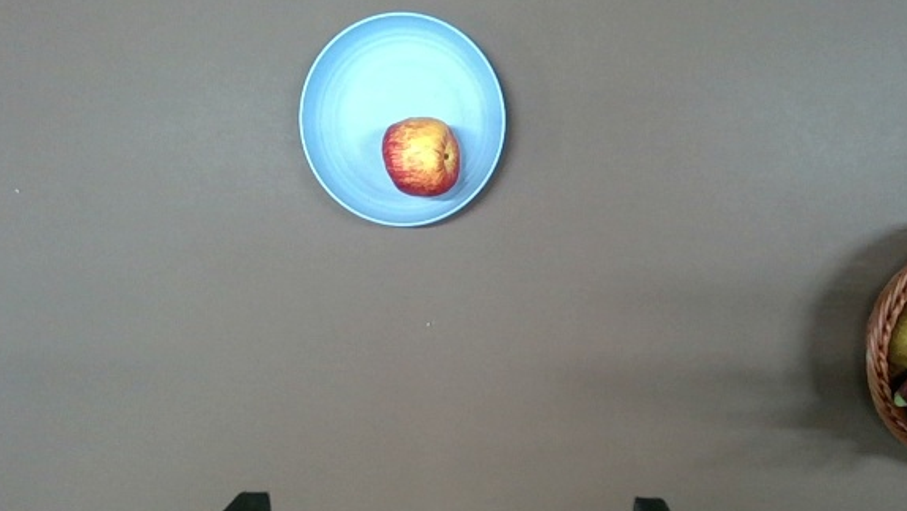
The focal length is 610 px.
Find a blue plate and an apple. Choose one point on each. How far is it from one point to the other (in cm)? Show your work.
Blue plate: at (397, 65), depth ≈ 59.5 cm
Apple: at (421, 158), depth ≈ 54.5 cm
Offset in the image plane ≈ 10.7 cm
Depth offset = 59.5 - 54.5 = 5.0 cm
Total distance = sqrt(offset in the image plane^2 + depth offset^2) = sqrt(10.7^2 + 5.0^2) = 11.8 cm
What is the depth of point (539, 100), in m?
0.60
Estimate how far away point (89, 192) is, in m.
0.64
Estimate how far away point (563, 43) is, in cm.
59.2
